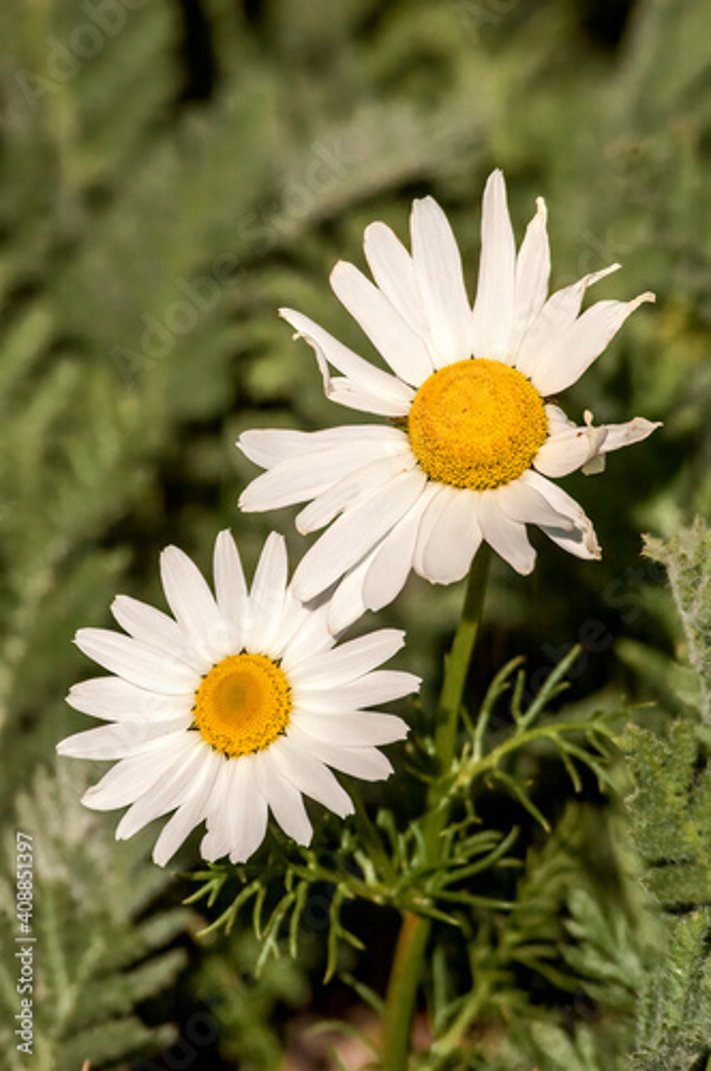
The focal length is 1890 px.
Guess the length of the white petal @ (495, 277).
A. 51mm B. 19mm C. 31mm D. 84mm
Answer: B. 19mm
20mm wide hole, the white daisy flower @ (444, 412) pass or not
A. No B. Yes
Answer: A. No
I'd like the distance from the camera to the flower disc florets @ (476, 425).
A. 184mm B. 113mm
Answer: A. 184mm
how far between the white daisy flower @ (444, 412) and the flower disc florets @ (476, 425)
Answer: 6mm
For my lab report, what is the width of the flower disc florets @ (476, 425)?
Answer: 14mm
